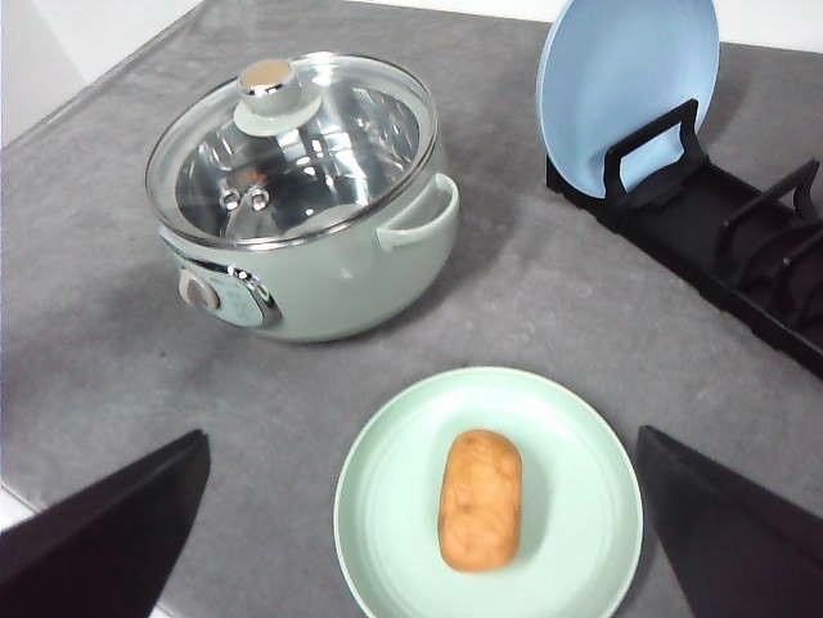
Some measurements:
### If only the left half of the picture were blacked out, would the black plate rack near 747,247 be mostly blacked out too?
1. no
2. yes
1.

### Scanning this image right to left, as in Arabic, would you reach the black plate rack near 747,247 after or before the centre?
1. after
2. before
2.

